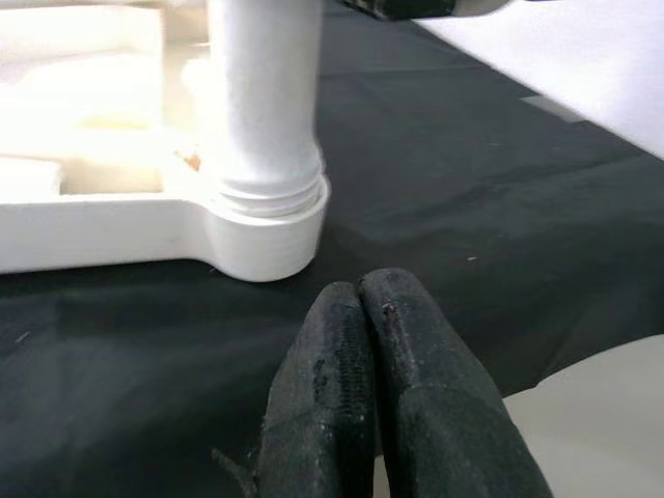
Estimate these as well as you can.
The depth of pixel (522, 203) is 28.9 centimetres.
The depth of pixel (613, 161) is 36.3 centimetres.
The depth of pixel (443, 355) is 6.6 centimetres.
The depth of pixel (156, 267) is 20.4 centimetres.
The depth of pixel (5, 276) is 18.8 centimetres.
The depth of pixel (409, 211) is 26.5 centimetres.
